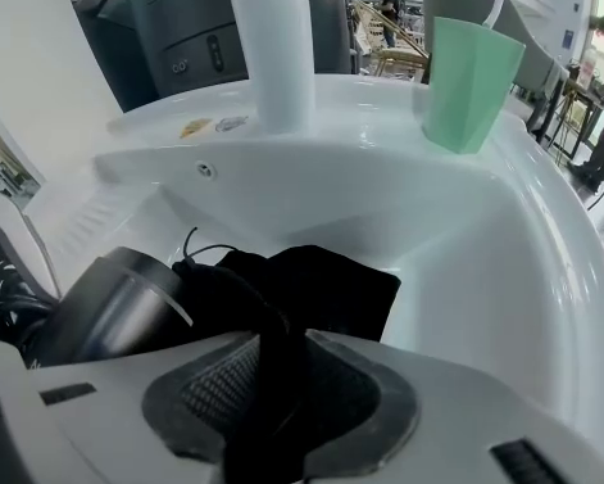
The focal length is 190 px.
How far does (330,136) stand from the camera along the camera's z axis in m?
0.146

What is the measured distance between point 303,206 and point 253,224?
7.7 centimetres

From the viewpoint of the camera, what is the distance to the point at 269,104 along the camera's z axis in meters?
0.137

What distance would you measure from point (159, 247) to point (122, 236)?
5.5 cm

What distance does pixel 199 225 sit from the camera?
264 millimetres

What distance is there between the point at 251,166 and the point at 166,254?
0.619 ft

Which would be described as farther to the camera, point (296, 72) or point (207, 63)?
point (207, 63)

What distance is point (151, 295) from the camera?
8.3 centimetres

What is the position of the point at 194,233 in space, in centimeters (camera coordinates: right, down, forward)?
(-16.5, -1.3, 26.9)

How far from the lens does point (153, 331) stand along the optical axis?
0.261 ft

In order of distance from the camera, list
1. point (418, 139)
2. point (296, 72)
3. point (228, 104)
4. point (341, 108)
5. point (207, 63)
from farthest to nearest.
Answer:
point (207, 63) > point (228, 104) > point (341, 108) > point (418, 139) > point (296, 72)

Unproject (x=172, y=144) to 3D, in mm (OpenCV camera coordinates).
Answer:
(-149, -114, 180)

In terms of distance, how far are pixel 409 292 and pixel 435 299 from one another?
31mm

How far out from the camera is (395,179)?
147 millimetres

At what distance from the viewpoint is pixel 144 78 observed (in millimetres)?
352

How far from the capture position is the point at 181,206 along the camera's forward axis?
246 mm

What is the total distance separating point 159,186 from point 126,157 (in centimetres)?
7.7

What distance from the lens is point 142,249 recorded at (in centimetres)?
21.1

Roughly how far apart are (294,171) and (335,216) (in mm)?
61

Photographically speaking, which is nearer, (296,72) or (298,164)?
(296,72)

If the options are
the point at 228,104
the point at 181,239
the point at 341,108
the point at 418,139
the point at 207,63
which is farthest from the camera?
the point at 207,63

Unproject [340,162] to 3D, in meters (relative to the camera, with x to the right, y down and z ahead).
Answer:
(0.032, -0.064, 0.151)

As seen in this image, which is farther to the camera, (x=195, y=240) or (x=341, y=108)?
(x=195, y=240)
